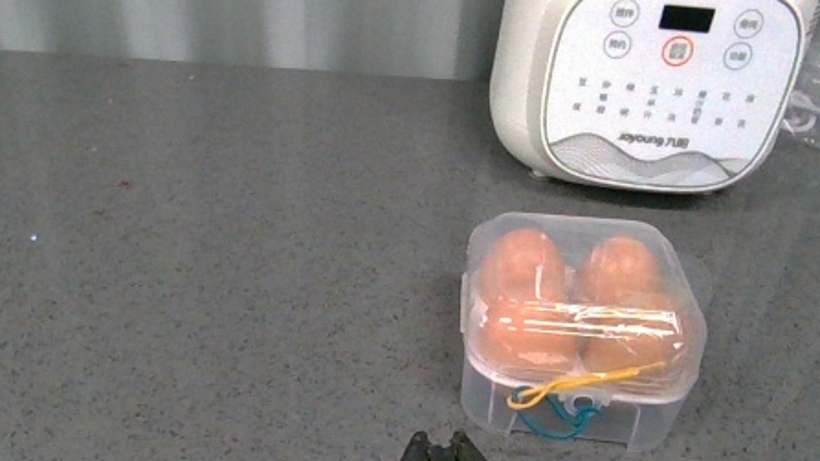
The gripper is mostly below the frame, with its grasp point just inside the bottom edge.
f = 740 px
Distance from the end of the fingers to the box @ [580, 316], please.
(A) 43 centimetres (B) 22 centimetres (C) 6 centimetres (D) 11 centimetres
(B)

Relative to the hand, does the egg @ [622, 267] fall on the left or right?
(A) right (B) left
(A)

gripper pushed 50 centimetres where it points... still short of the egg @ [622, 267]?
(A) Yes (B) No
(B)

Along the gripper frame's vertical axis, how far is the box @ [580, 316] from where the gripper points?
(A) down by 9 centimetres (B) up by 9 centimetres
(A)

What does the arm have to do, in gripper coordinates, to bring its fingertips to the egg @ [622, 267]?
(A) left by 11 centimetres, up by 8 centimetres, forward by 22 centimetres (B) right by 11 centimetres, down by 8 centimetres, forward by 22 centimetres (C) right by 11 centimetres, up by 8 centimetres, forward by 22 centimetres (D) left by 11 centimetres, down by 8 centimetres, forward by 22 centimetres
(B)

